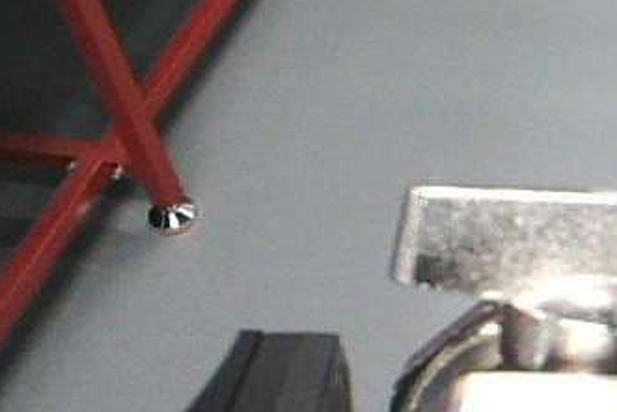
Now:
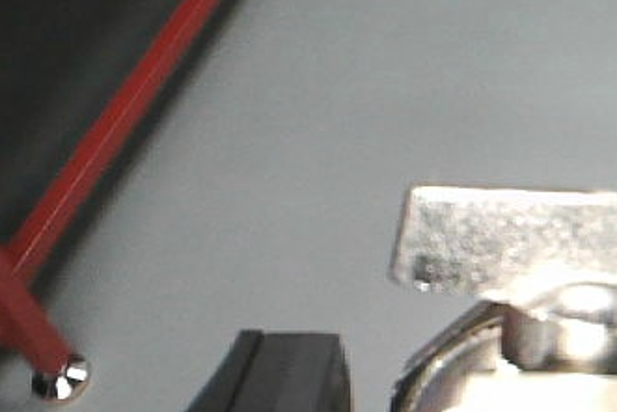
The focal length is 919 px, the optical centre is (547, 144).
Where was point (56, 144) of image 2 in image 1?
[150, 38]
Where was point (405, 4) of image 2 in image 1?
out of view
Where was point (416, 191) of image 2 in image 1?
on the gripper
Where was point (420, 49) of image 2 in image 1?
out of view
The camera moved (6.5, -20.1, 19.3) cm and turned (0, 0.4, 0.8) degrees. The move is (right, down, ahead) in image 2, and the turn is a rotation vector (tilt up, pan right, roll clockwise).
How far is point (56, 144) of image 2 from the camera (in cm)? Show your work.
In image 1: (150, 38)
Lens distortion: small
With the camera's turn undone = (150, 38) rotated by (0, -0.4, -0.8) degrees = (141, 43)
Shift in y = 43 − 144 = -101 px
Pixels from centre = 43 − 144 = -101 px
Depth = (focal length × move down − pixels from centre × move ahead) / shift = (919 × (-20.1) − (-101) × 19.3) / (-101) = (-18471.9 − (-1949.3)) / (-101) = -16522.6 / (-101) = 163.6 cm
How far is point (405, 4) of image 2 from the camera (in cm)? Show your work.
In image 1: out of view, so can't triangulate
Estimated depth ≈ 193.3 cm
